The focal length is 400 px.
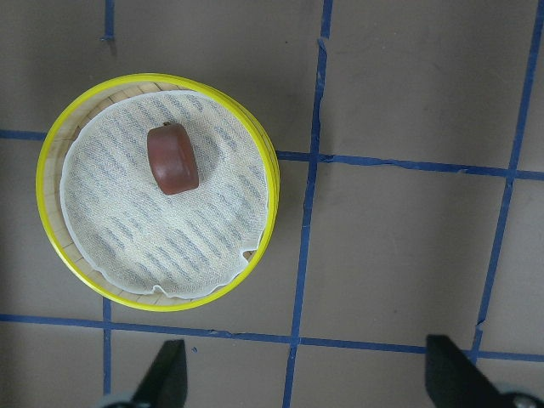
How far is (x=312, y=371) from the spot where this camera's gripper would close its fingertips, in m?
0.403

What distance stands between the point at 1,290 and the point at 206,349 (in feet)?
0.906

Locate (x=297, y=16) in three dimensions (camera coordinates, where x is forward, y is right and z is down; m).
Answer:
(0.437, 0.026, -0.207)

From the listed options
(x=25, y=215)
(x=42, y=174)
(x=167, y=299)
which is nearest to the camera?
(x=42, y=174)

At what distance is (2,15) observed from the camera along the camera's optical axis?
17.36 inches

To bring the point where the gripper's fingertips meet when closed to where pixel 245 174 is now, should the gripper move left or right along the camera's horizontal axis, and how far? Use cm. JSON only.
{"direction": "left", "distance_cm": 4.0}

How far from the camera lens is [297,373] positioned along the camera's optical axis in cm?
52.6

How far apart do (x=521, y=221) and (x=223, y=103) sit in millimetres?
387

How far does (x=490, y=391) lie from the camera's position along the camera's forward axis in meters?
0.111

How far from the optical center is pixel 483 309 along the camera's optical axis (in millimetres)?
504

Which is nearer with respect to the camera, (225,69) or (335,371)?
(225,69)

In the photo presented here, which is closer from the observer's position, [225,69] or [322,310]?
[225,69]

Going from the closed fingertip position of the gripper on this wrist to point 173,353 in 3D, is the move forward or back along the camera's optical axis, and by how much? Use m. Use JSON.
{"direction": "back", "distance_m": 0.028}

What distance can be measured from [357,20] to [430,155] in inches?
6.86

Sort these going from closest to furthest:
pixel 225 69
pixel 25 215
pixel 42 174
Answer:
pixel 42 174, pixel 225 69, pixel 25 215

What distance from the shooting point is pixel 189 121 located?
1.241 feet

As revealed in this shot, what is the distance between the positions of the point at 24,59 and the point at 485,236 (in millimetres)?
585

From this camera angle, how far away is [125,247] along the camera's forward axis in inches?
15.83

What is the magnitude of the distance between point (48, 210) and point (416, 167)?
0.395 meters

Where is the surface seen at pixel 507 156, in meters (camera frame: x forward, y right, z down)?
(0.465, 0.276, -0.056)

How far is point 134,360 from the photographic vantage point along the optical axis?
526 mm

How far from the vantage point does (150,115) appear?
0.375m

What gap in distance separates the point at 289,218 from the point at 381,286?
0.146 m

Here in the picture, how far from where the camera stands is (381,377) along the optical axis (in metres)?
0.526

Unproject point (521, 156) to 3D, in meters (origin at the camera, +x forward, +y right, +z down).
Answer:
(0.464, 0.292, -0.056)

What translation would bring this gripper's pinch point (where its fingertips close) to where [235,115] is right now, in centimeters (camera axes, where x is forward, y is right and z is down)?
(18.6, -4.5, -13.5)

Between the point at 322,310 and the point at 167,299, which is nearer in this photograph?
the point at 167,299
